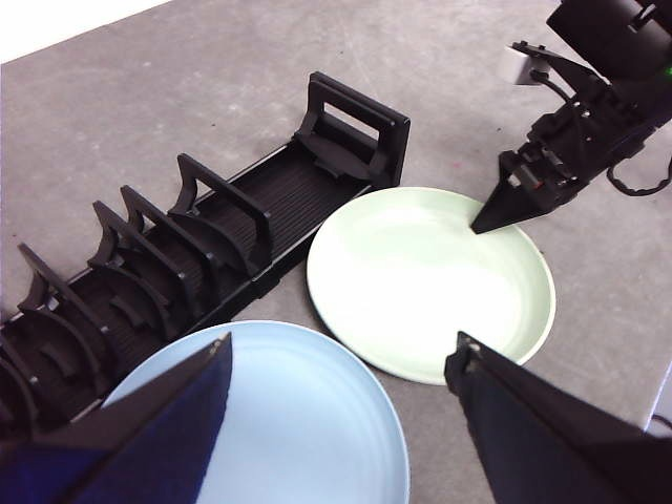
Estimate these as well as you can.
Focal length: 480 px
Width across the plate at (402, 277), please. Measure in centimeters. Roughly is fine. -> About 20 cm across.
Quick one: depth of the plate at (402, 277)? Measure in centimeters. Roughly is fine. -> Depth: 41 cm.
